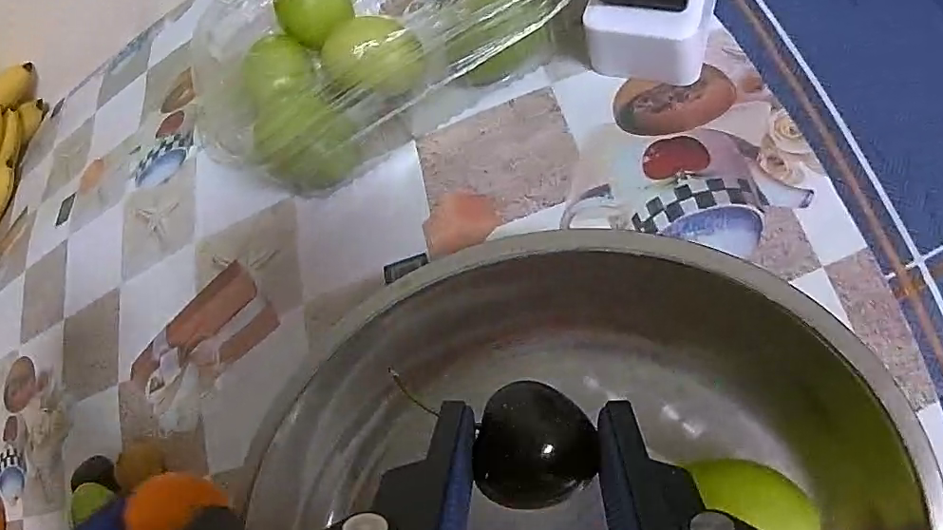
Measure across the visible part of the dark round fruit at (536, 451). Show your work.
Real size ≈ 2.7 cm
Opposite edges: (520, 510), (555, 389)
Size in pixels = √((555 - 520)² + (510 - 389)²) = 126 px
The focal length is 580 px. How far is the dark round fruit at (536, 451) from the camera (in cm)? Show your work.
Depth = focal length · real size / size in pixels = 580 · 2.7 / 126 = 12.4 cm
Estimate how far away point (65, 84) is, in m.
0.40
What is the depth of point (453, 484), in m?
0.09
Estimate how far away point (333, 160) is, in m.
0.24
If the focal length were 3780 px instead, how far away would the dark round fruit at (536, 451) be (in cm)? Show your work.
Depth = focal length · real size / size in pixels = 3780 · 2.7 / 126 = 81.0 cm
